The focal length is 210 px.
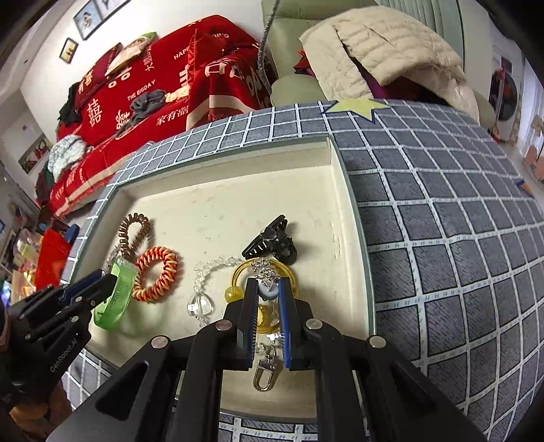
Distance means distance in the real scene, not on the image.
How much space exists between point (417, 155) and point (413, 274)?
148 millimetres

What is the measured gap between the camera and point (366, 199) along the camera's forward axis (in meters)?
0.164

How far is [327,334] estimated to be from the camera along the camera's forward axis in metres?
0.068

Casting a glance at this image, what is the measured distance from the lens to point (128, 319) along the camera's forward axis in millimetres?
151

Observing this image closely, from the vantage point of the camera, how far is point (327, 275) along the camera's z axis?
13.6 centimetres

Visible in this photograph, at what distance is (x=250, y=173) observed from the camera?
21.5cm

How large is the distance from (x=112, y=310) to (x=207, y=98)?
0.832 meters

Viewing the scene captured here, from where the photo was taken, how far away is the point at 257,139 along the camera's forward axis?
263 millimetres

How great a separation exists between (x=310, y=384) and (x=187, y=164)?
232mm

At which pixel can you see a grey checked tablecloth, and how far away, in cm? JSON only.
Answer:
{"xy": [442, 238], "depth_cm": 12.4}

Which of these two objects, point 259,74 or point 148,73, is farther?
point 148,73

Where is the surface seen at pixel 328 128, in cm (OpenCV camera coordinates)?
(8.2, -13.6, 24.2)

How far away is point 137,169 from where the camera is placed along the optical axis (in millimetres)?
333

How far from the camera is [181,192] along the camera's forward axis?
0.766 feet

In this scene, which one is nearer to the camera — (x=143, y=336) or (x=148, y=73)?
(x=143, y=336)

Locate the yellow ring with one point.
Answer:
(238, 272)

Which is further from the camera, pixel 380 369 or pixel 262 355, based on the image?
pixel 262 355

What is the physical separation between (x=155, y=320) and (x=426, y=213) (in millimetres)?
244

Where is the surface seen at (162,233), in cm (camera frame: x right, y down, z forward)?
(-10.8, 0.1, 20.0)
